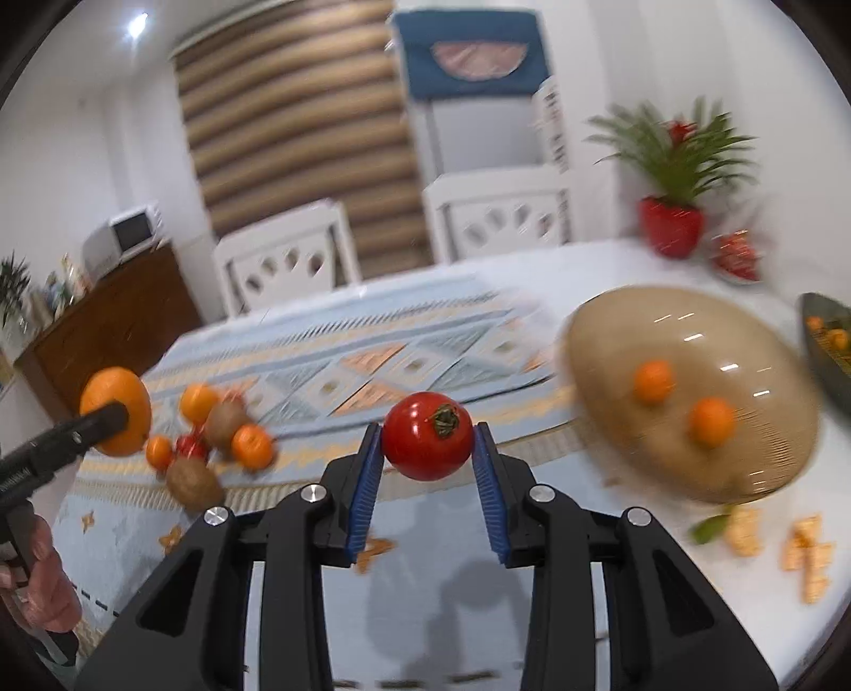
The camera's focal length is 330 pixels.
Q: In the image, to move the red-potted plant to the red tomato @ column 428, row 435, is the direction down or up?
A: down
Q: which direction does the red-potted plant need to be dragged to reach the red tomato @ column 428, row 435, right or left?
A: left
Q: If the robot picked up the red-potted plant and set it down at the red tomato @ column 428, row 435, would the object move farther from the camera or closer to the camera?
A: closer
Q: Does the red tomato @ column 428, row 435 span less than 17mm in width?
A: no
